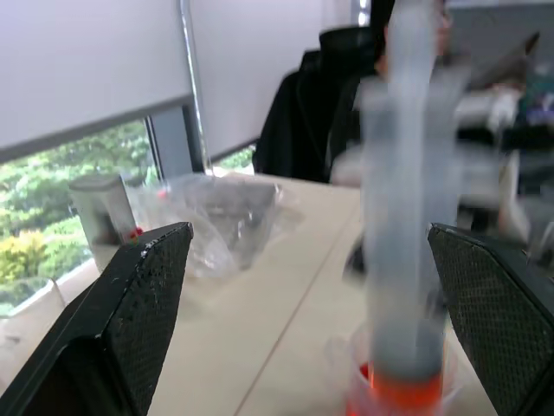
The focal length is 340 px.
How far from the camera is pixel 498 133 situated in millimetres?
163

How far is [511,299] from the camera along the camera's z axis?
2.63 inches

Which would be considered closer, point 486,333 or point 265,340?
point 486,333

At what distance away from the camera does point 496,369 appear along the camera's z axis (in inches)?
2.81

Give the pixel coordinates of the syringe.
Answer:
(407, 216)

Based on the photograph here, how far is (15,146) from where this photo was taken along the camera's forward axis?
658 mm

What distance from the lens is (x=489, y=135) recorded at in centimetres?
16.4

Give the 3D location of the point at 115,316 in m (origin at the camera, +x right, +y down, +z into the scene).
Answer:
(-0.028, 0.019, 0.059)

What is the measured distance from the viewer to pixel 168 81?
0.95 metres

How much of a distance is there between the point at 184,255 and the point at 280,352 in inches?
13.80

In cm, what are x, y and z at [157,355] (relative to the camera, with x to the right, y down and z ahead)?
(-2.7, 3.3, 7.7)

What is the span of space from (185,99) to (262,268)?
67.6 centimetres

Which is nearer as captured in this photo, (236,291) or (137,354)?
(137,354)

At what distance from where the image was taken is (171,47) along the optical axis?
0.93 metres

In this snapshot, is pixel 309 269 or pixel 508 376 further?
pixel 309 269

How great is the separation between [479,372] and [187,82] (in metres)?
1.06

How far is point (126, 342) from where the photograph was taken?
0.205ft

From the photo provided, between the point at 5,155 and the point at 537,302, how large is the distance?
82.4cm
